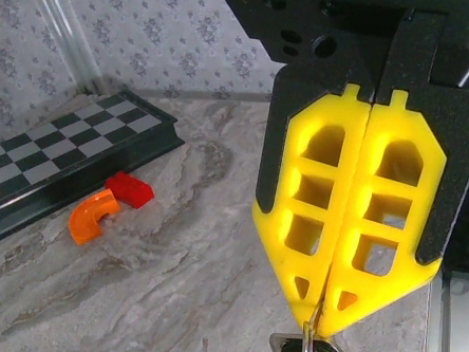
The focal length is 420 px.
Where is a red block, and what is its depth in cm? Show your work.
Location: (130, 190)
Opposite edges: (123, 201), (135, 178)
Span in the image = √((135 − 123)² + (201 − 178)²) = 26 px
Real span ≈ 3.4 cm
Depth = focal length × real span / span in the image = 420 × 3.4 / 26 = 54.9 cm
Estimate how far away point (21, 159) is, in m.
0.59
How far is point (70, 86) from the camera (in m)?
0.86
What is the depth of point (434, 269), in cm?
9.9
